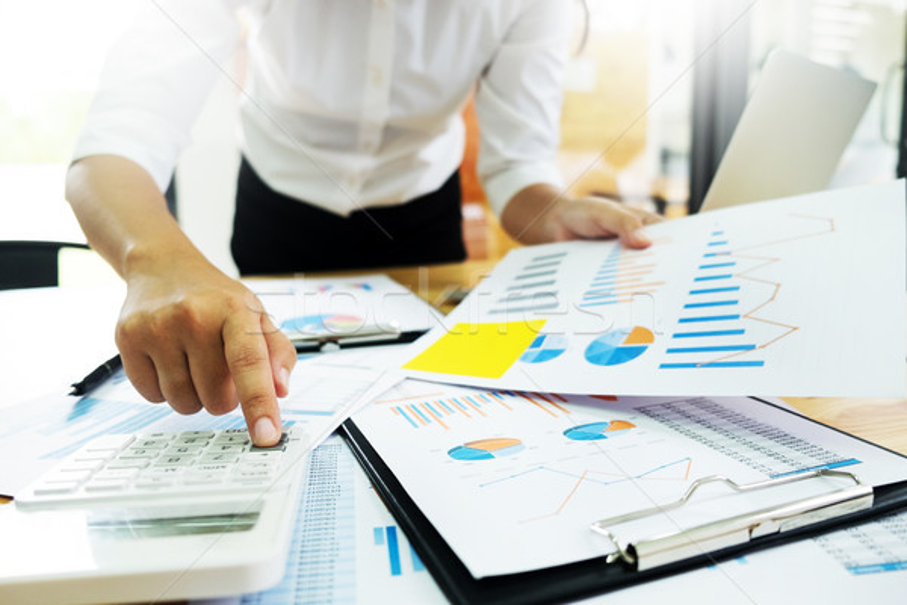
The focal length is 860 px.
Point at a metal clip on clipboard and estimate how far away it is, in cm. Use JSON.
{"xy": [738, 524], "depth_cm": 34.8}
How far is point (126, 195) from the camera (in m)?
0.547
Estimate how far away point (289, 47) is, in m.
0.746
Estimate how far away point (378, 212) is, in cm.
86.2
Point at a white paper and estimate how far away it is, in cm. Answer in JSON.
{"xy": [343, 306], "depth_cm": 66.6}
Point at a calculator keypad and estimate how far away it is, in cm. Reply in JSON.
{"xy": [167, 466], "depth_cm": 38.0}
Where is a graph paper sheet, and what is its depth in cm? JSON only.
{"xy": [699, 309], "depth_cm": 49.8}
